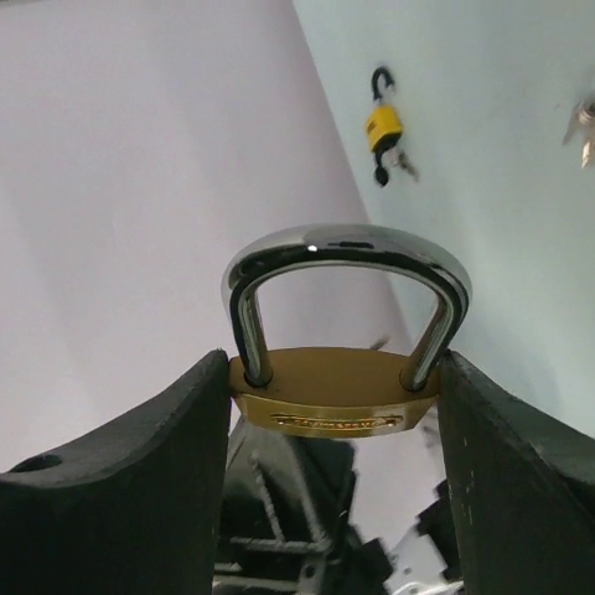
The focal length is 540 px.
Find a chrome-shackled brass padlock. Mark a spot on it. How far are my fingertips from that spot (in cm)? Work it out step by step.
Where the fingertips would meet: pixel (337, 361), depth ~ 14.9 cm
Chrome-shackled brass padlock: pixel (310, 391), depth ~ 14.4 cm
Forward = object depth - fingertip depth = 14.4 - 14.9 = -0.5 cm
Right of the fingertips ~ -0.7 cm
Down from the fingertips ~ 0.7 cm
Distance = sqrt(forward**2 + right**2 + down**2) = sqrt((-0.5)**2 + (-0.7)**2 + 0.7**2) = 1.1 cm
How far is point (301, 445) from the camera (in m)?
0.23
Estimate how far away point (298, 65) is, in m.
0.81
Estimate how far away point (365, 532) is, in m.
0.82
